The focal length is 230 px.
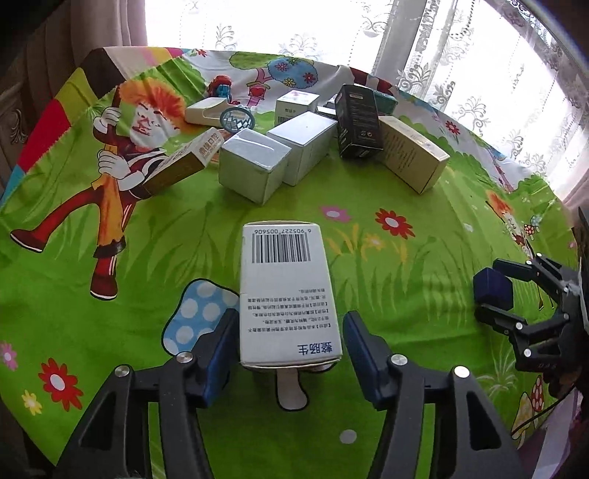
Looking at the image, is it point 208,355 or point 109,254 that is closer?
point 208,355

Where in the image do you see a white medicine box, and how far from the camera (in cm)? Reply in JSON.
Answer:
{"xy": [285, 291], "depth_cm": 9.4}

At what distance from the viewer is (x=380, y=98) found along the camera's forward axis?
0.828 ft

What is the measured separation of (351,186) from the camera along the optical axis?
0.195 metres

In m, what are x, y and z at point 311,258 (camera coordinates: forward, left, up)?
(0.104, -0.009, -0.003)

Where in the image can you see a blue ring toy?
(237,120)

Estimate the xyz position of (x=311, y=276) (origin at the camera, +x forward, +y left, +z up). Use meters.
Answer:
(0.099, -0.008, -0.010)

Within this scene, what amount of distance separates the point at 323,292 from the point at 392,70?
536mm

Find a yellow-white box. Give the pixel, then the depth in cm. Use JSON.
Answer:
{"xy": [412, 153], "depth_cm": 19.5}

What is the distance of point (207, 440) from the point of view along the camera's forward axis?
0.078m

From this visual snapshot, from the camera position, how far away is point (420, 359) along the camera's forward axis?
12.0cm

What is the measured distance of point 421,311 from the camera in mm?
139

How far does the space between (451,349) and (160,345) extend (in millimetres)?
191

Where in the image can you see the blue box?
[491, 289]

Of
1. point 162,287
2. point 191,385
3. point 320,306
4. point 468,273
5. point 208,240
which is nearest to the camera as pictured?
point 191,385

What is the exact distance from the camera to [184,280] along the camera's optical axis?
127 mm

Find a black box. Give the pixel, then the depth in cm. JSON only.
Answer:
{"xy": [357, 122], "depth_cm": 19.4}

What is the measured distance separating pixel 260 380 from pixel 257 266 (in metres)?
0.058

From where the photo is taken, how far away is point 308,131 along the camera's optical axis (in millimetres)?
175

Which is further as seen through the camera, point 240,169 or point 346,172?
point 346,172

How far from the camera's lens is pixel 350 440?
8.7 cm

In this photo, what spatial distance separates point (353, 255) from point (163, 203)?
151 mm
